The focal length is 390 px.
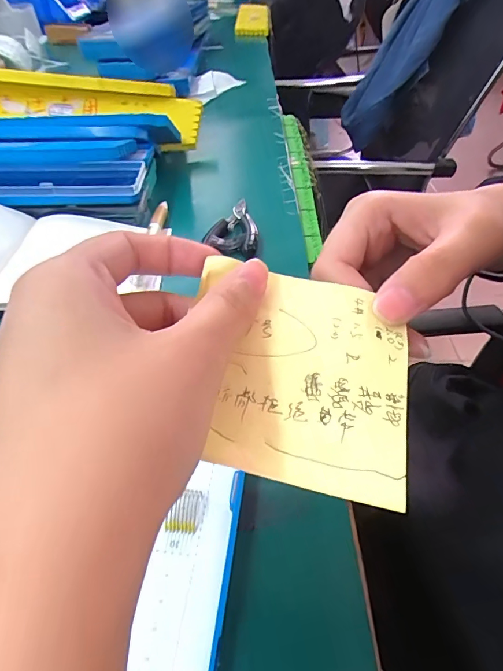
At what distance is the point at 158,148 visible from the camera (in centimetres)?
49.5

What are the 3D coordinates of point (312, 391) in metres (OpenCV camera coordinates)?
(0.021, 0.019, 0.133)

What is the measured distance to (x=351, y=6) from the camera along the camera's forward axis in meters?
1.369

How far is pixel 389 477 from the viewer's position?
0.384 feet

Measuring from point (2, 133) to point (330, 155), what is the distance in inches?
99.18

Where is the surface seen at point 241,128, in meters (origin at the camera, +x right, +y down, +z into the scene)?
(-0.016, -0.319, 0.604)

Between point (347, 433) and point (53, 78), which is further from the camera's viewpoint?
point (53, 78)

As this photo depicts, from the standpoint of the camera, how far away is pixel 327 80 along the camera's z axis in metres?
1.132

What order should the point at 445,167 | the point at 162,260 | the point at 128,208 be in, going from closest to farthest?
the point at 162,260 → the point at 128,208 → the point at 445,167

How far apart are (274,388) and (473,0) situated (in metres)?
1.014

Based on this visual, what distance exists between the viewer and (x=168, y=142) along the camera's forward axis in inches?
18.86

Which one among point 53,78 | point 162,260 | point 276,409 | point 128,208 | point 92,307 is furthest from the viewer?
point 53,78

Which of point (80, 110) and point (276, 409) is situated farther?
point (80, 110)

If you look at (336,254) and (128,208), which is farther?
(128,208)

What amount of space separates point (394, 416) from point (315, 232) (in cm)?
26.7

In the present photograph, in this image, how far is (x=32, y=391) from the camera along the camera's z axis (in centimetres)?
8.6

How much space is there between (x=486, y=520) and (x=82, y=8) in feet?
4.642

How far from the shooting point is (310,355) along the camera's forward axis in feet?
0.459

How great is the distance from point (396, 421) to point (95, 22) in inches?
50.10

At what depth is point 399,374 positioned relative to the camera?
137 mm

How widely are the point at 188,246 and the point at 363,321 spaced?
0.241 feet

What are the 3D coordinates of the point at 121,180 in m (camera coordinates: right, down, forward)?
(-0.135, -0.161, 0.407)

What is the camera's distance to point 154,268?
0.501 ft
